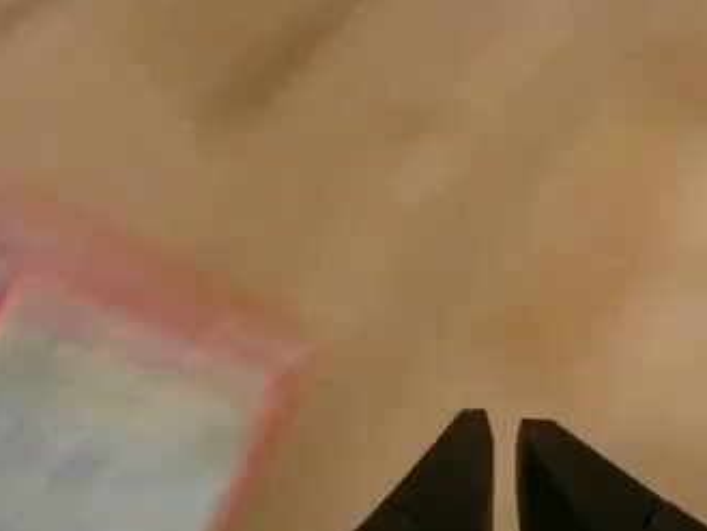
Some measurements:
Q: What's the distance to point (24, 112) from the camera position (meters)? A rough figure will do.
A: The distance between the lens and point (24, 112) is 0.14 meters.
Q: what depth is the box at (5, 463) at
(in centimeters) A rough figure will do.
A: The box at (5, 463) is at a depth of 14 centimeters.
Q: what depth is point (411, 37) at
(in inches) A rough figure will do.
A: Relative to the camera, point (411, 37) sits at a depth of 7 inches.
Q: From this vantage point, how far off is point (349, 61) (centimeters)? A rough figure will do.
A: Along the camera's viewing axis, point (349, 61) is 18 centimeters out.
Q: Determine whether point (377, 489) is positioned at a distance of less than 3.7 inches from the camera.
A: nope
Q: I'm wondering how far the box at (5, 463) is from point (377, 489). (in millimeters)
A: The distance of point (377, 489) from the box at (5, 463) is about 89 millimeters.
